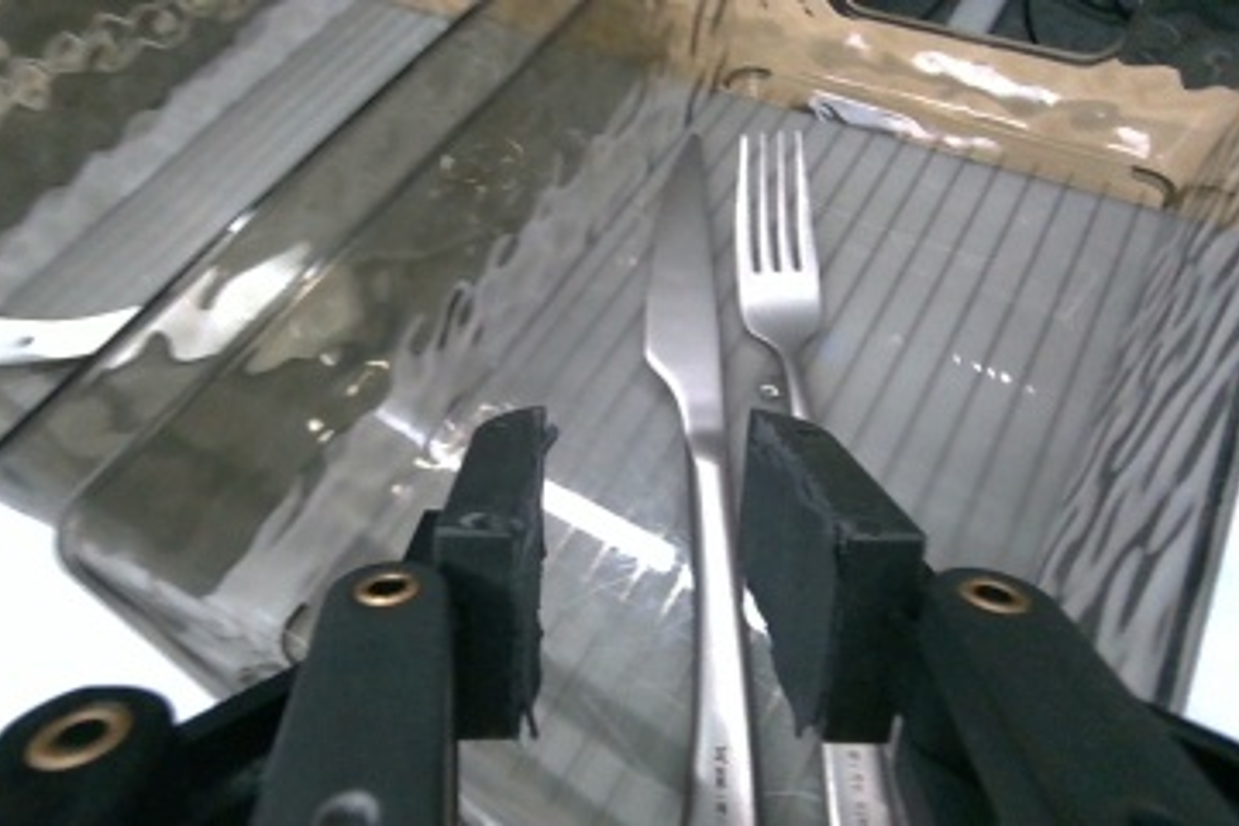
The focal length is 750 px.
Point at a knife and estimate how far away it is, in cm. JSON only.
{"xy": [686, 352], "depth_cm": 21.2}
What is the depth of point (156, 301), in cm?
14.5
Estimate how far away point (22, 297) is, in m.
0.263
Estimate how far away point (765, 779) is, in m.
0.156
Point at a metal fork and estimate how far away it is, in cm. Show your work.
Pixel: (776, 263)
Edge pixels: (737, 280), (816, 273)
Span in pixels = √((816 - 737)² + (280 - 273)²) = 79 px
True span ≈ 2.4 cm
Depth = focal length · true span / span in pixels = 750 · 2.4 / 79 = 22.8 cm
